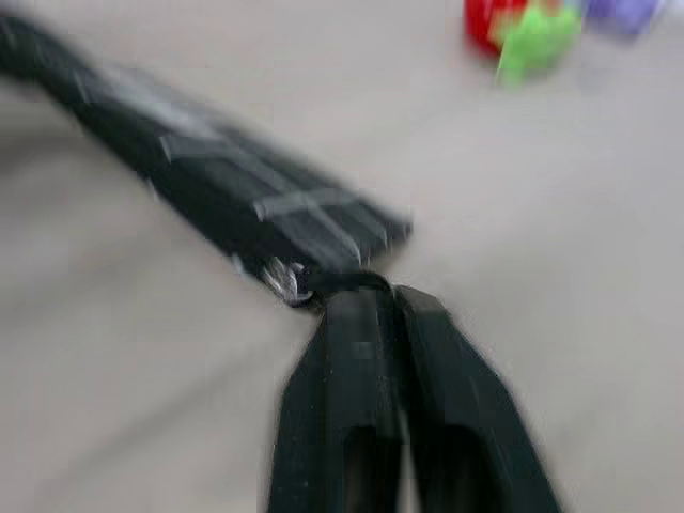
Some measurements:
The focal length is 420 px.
Prompt: quick q: the point at (x=446, y=319) farther from cam than the point at (x=516, y=19)?
Response: no

Prompt: Compared with the point at (x=407, y=343), is the point at (x=556, y=22) farther from the camera?
Response: yes

Prompt: In this picture, how far from the camera is the point at (x=470, y=359), in cm? A rough figure will do. Leave out the unit.
Response: 7

Prompt: How far is it from the point at (x=470, y=359) over to the point at (x=516, y=19), in cm? A rough figure will do. Leave out the unit.
Response: 36

Prompt: How far off is the point at (x=446, y=319) from the point at (x=556, y=22), in cm? A rough figure will do. Leave out the unit.
Response: 37

